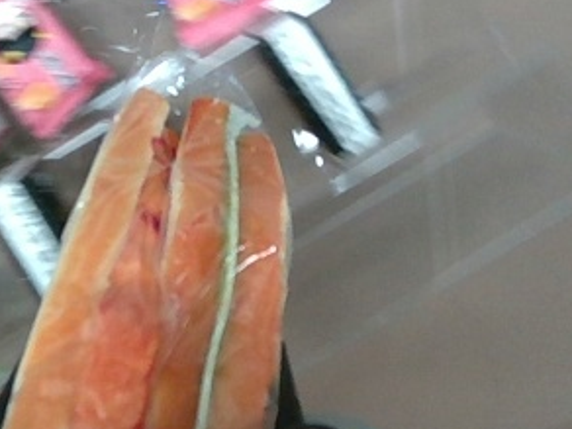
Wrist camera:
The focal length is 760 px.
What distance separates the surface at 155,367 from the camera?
0.130 m
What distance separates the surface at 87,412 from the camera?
0.121 m
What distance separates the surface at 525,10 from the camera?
0.522 m
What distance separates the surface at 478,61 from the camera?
0.527 m
